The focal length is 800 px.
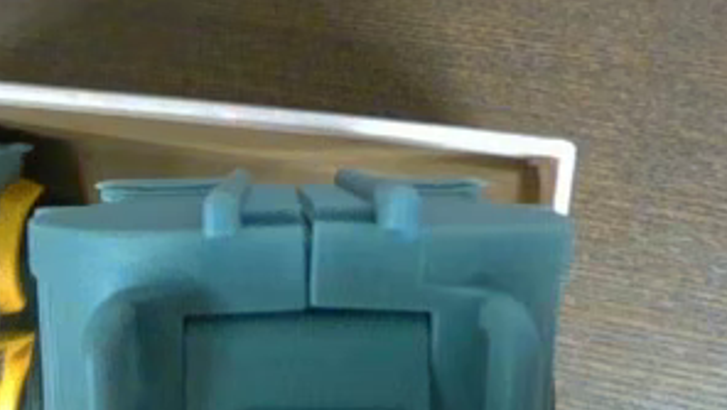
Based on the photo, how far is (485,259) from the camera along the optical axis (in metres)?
0.059

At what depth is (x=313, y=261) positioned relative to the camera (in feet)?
0.183

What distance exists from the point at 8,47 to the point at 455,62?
5.44 inches

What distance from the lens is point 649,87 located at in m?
0.229

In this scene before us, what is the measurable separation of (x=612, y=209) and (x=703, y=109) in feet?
0.118

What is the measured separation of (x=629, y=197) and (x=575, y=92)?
0.107 ft

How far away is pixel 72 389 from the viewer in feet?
0.191

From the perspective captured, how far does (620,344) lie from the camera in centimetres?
22.8

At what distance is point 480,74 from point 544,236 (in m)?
0.177

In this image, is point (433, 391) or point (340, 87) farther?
point (340, 87)

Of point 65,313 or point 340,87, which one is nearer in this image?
point 65,313

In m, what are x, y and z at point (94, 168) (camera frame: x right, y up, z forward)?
(-0.079, 0.011, 0.226)

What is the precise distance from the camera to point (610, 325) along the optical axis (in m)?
0.228

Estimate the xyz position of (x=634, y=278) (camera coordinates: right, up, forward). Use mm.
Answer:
(74, -20, 228)

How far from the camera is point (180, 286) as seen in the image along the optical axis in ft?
0.182

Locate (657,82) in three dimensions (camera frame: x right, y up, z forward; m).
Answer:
(0.079, 0.033, 0.229)

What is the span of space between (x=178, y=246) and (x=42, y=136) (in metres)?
0.186

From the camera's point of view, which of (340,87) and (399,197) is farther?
(340,87)

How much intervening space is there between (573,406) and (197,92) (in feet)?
0.462

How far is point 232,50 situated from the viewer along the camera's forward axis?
237mm

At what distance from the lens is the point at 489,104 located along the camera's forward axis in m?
0.232
